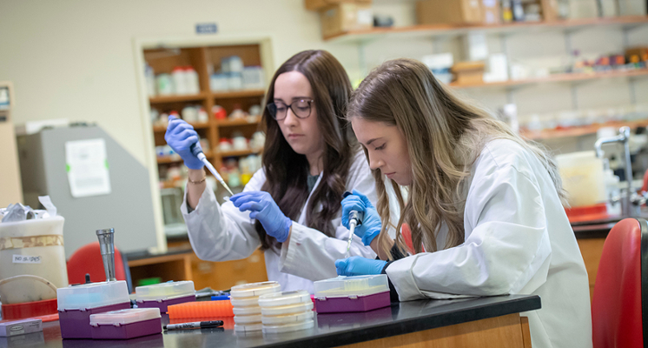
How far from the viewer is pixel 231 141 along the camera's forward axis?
212 inches

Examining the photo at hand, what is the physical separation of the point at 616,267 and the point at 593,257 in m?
1.33

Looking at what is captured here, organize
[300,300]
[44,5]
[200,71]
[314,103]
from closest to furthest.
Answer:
[300,300]
[314,103]
[44,5]
[200,71]

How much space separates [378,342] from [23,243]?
1.00 meters

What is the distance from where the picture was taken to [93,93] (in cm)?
447

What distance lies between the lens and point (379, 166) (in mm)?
1338

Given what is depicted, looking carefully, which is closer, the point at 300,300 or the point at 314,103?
the point at 300,300

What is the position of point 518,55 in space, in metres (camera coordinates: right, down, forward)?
(1.81, -1.10, 5.66)

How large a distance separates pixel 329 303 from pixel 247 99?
4.71 meters

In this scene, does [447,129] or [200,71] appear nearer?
[447,129]

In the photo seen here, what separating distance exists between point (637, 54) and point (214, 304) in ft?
19.0

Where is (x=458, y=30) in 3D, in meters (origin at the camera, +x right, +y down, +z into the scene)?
(1.13, -1.21, 5.11)

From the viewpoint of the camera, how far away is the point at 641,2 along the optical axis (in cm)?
598

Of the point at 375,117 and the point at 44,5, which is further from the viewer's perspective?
the point at 44,5

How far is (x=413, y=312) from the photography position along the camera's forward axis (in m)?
0.96

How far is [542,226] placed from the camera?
1.09 meters

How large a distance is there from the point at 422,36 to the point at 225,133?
1.97 meters

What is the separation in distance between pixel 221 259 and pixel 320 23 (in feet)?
11.5

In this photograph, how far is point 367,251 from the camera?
1.70m

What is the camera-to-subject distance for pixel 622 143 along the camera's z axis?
2.87 metres

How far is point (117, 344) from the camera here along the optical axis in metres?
0.97

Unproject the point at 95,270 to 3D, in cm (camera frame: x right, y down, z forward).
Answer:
(-81, 34, 217)

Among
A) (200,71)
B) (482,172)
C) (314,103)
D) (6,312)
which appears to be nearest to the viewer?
(482,172)
